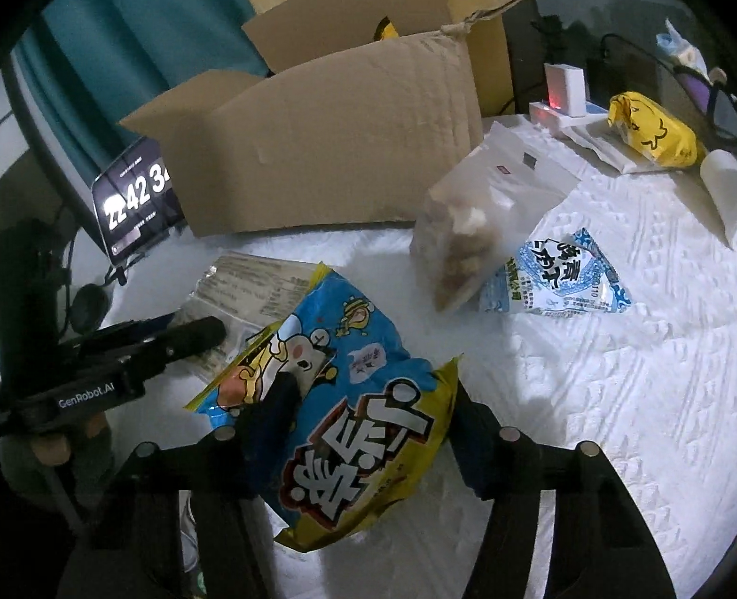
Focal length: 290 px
Compare pixel 557,300 with pixel 193,87: which one is closer to the camera? Use a full sentence. Comparing pixel 557,300 and pixel 193,87, the smaller distance from the camera belongs to pixel 557,300.
does the camera sit more than 200mm from pixel 232,239
Yes or no? Yes.
From this vantage point, how far off is pixel 319,192, in millimetres? Use a full sentence. The camera sees pixel 319,192 at a depth of 182mm.
How much distance lies between pixel 249,447 and pixel 232,239, point to point, in millimetres? Use a full sentence. From pixel 249,447 to pixel 232,239 it is 257mm.
Say the depth of pixel 429,166. In millimetres, please. Use a full sentence. Along the camera's viewing axis, pixel 429,166 is 149mm out.
